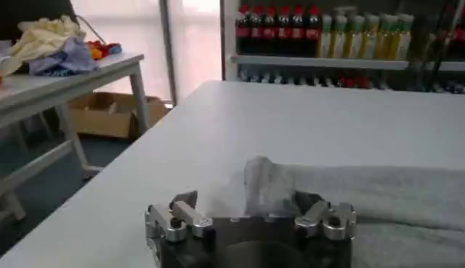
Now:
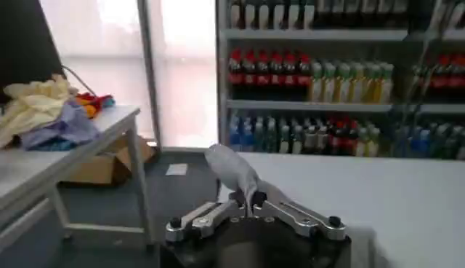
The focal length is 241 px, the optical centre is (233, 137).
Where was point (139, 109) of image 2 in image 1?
[143, 55]
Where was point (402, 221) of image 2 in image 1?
[346, 126]
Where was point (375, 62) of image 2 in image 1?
[394, 15]
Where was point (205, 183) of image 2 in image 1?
hidden
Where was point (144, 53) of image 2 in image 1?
[161, 13]
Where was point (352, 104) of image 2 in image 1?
[363, 60]
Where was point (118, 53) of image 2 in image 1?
[137, 14]
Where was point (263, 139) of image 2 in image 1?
hidden
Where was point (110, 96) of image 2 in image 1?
[118, 44]
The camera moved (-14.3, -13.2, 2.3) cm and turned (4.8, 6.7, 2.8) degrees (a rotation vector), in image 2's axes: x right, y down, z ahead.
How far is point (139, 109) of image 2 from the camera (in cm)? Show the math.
Match in image 1: (143, 55)
Lens distortion: small
With the camera's turn undone = (143, 55) rotated by (-4.8, -6.7, -2.8) degrees = (108, 79)
Disparity in x = 108 - 139 = -31 px
Pixels from centre = 108 - 233 = -125 px
Depth = (focal length · move right - pixels from centre · move ahead) / disparity = (241 · (-14.3) - (-125) · 2.3) / (-31) = (-3446.3 - (-287.5)) / (-31) = -3158.8 / (-31) = 101.9 cm
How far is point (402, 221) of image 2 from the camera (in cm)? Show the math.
Match in image 1: (346, 126)
Lens distortion: small
With the camera's turn undone = (346, 126) rotated by (-4.8, -6.7, -2.8) degrees = (313, 142)
Disparity in x = 313 - 402 = -89 px
Pixels from centre = 313 - 233 = 80 px
Depth = (focal length · move right - pixels from centre · move ahead) / disparity = (241 · (-14.3) - 80 · 2.3) / (-89) = (-3446.3 - 184) / (-89) = -3630.3 / (-89) = 40.8 cm
